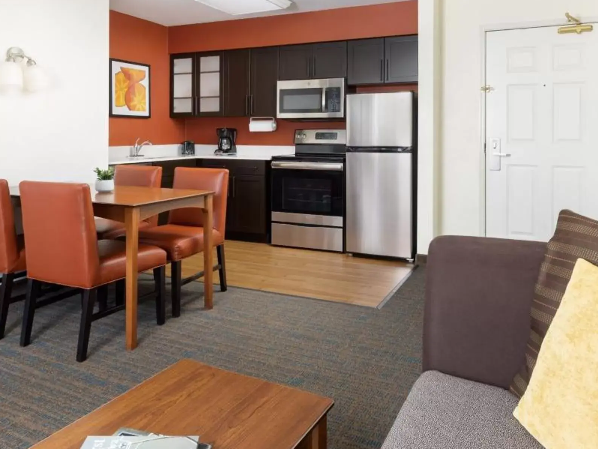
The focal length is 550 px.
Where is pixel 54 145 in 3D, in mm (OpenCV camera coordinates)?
(-1885, -610, 4166)

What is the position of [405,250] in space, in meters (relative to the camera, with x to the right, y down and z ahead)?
(1.01, 0.24, 5.25)

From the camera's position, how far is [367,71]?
18.0ft

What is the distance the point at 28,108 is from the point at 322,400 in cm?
345

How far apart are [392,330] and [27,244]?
2095 millimetres

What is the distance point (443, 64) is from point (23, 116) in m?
3.68

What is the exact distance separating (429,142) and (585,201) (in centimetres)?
144

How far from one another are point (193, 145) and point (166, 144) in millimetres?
318

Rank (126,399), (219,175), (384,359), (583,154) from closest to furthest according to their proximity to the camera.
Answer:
(126,399)
(384,359)
(219,175)
(583,154)

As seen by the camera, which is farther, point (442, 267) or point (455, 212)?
point (455, 212)

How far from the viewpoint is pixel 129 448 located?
113cm

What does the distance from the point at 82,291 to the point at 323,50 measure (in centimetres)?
359

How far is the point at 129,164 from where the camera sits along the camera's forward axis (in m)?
5.63

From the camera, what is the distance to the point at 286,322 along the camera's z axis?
133 inches

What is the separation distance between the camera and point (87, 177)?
4507mm

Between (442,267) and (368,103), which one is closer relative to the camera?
(442,267)

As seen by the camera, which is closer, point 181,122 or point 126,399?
point 126,399

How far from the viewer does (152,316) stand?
3.46 m

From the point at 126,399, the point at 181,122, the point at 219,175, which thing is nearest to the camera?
the point at 126,399

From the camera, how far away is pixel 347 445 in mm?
1996

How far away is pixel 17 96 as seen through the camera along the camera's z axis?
3.83 meters

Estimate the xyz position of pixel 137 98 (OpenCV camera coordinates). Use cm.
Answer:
(-179, -140, 598)

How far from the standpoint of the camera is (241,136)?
6557 mm
